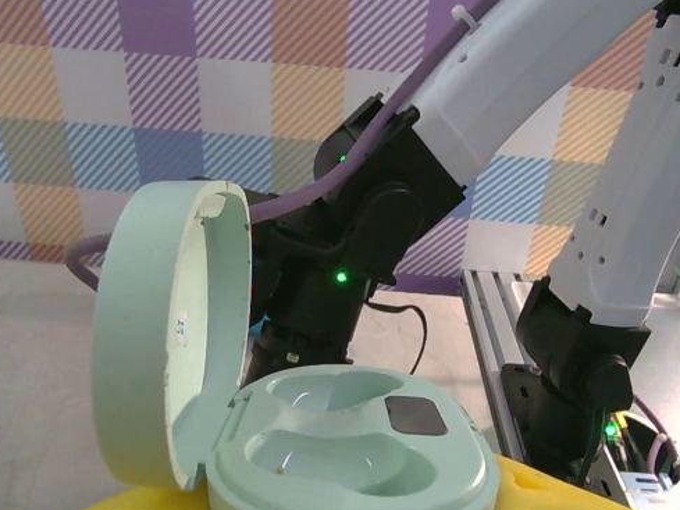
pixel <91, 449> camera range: 17.2 inches.
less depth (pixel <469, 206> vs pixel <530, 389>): Pixel <530, 389>.
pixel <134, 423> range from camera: 2.4 inches.
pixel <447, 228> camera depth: 28.9 inches.
